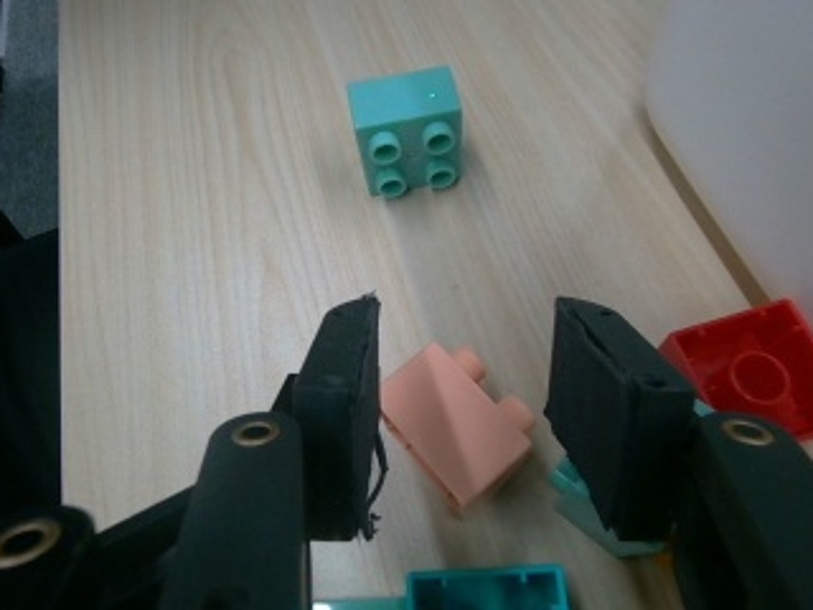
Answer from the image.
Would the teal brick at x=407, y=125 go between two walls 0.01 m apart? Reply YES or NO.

NO

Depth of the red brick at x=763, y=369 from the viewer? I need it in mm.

128 mm

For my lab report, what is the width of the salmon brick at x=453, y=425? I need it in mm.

21 mm

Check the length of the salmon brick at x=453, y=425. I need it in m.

0.032 m

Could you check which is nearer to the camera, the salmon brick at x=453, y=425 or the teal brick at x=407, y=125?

The salmon brick

